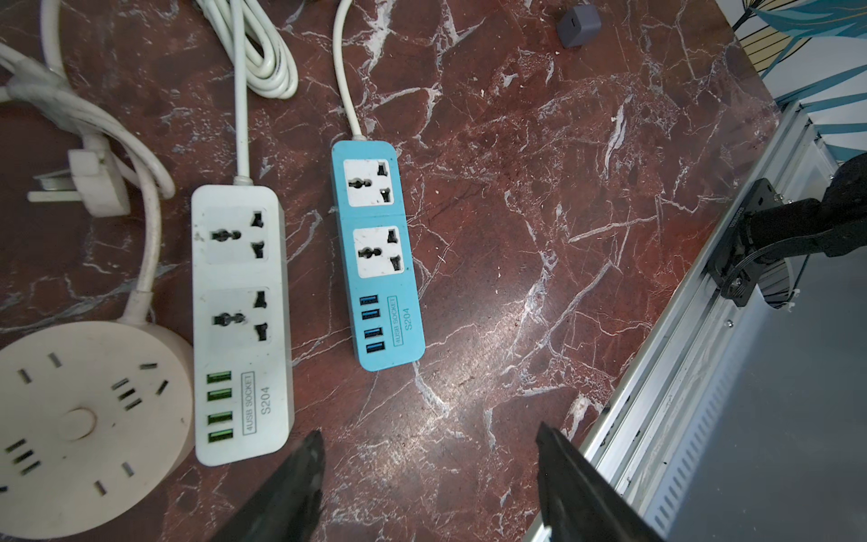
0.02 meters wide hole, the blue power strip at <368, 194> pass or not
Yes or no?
no
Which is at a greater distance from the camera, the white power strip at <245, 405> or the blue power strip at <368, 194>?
the blue power strip
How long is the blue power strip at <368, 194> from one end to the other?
15.8 centimeters
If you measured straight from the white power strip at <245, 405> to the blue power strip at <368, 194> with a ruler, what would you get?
15.2 centimeters
